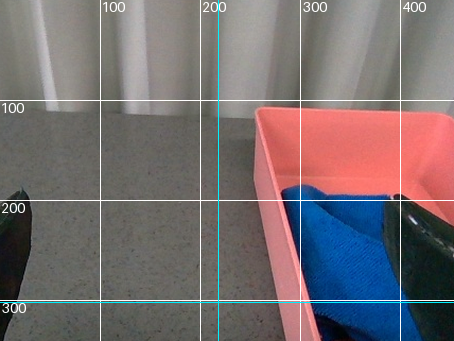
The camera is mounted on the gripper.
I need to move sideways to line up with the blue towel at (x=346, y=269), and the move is fourteen centimetres to the right.
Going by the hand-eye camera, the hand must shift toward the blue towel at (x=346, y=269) down.
